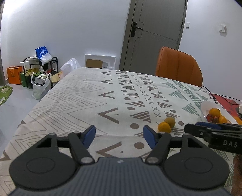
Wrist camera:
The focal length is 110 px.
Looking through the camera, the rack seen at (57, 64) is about 59.7in away.
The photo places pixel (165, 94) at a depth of 14.2in.
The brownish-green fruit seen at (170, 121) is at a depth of 8.7in.
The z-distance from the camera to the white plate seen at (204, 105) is 11.3in.
